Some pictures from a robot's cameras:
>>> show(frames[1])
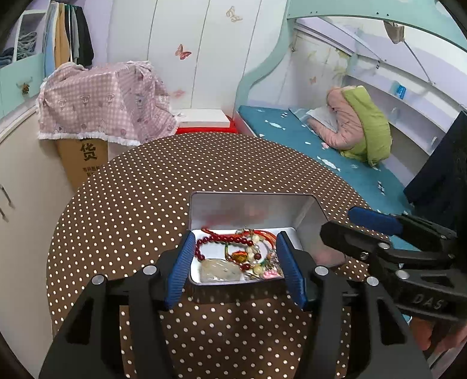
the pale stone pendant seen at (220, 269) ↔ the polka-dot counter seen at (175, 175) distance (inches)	7.0
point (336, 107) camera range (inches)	45.8
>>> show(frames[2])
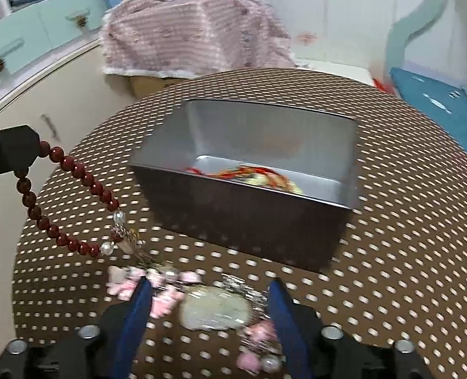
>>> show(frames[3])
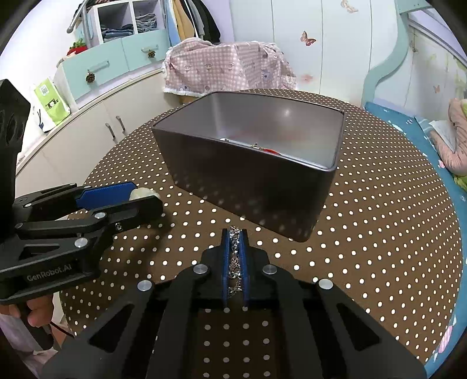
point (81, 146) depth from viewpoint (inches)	23.4
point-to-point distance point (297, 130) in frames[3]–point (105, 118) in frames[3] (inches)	35.5
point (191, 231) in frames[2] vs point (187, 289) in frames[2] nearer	point (187, 289) in frames[2]
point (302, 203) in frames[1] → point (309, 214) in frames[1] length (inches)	0.7
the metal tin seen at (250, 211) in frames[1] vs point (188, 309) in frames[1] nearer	point (188, 309) in frames[1]
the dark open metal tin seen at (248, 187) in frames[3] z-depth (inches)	4.5
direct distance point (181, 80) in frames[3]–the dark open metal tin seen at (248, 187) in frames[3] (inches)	43.2
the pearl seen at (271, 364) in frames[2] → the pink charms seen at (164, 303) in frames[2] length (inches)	3.2
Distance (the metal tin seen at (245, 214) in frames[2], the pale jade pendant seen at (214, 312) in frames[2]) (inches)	2.5
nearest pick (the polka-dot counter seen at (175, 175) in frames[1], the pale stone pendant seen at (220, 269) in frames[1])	pale stone pendant
